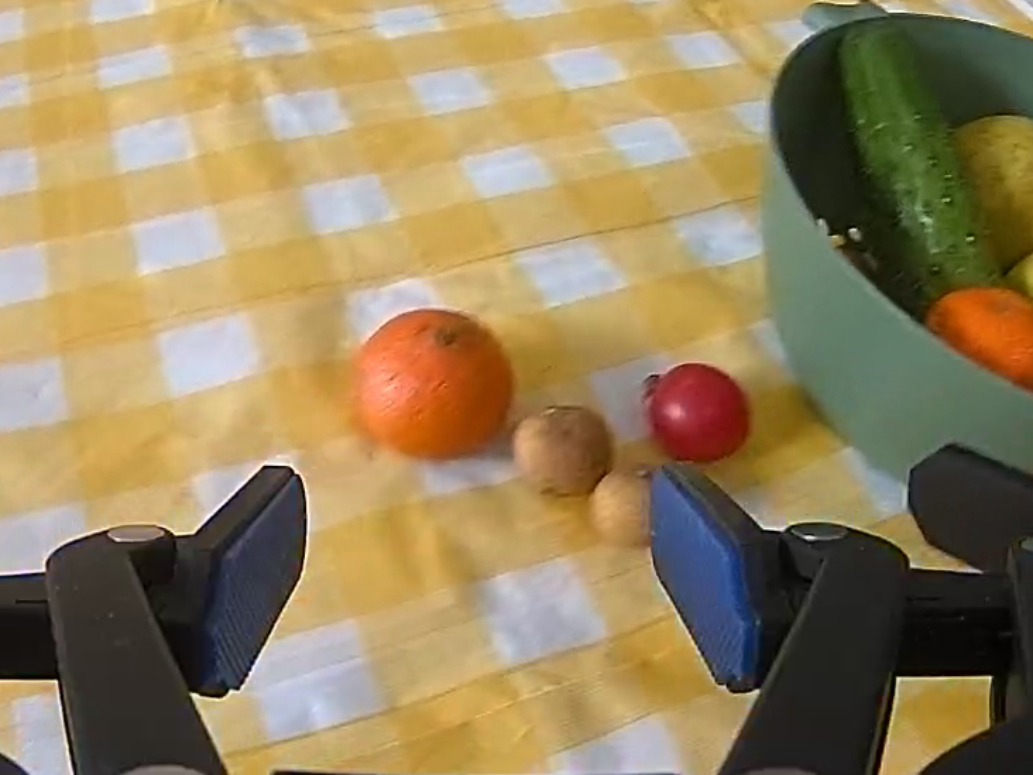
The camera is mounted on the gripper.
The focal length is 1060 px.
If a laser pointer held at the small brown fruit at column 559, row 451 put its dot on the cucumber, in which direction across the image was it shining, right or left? Right
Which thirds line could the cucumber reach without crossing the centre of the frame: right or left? Right
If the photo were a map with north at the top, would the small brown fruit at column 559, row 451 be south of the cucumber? Yes
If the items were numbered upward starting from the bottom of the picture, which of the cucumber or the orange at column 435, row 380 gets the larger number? The cucumber
